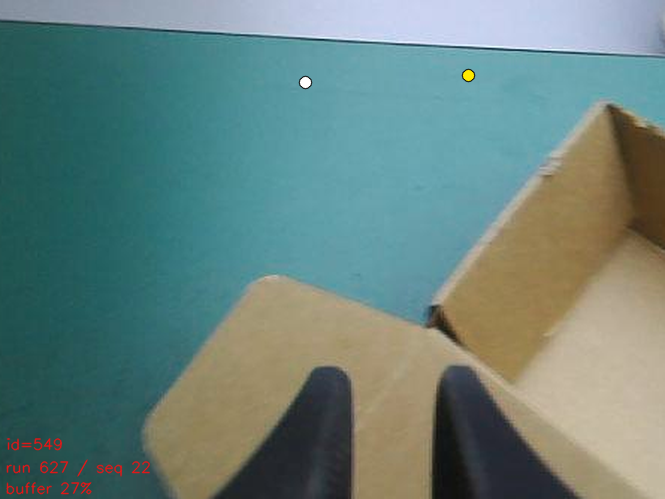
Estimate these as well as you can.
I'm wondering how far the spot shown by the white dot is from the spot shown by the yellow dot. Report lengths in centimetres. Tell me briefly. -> ~13.0 cm
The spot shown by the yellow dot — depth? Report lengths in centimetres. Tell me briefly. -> Somewhere near 58.2 cm.
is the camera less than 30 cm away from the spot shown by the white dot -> no
